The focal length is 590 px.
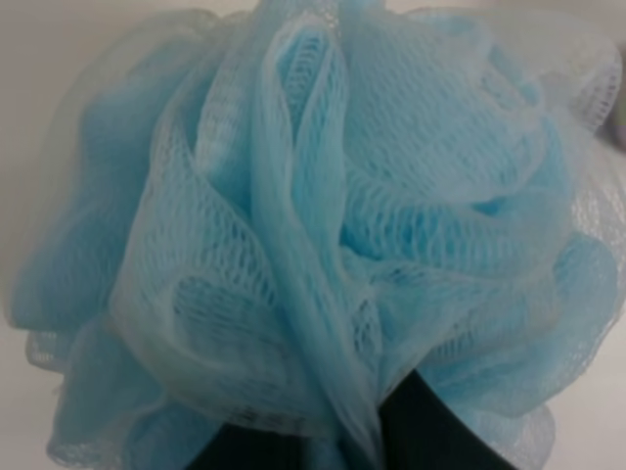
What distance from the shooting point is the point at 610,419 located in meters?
0.328

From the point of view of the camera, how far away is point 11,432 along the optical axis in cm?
29.1

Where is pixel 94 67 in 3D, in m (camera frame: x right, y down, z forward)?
(-0.101, -0.077, 0.274)

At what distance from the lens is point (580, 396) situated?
0.324m

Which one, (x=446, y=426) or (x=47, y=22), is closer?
(x=446, y=426)

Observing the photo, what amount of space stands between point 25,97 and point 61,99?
0.050 ft

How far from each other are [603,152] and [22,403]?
0.308 m

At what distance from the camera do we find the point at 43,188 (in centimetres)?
27.7

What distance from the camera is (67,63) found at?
27.5 cm

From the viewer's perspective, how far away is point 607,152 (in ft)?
0.994

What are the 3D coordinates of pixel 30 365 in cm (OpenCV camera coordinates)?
(-13.6, 6.2, 28.8)

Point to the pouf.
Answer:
(323, 225)

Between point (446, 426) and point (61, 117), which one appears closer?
point (446, 426)

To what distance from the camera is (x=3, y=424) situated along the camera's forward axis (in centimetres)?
29.0

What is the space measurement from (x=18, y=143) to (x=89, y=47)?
0.055 metres

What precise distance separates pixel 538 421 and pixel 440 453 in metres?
0.250

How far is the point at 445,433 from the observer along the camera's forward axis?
0.085 meters

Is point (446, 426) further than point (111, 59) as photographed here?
No
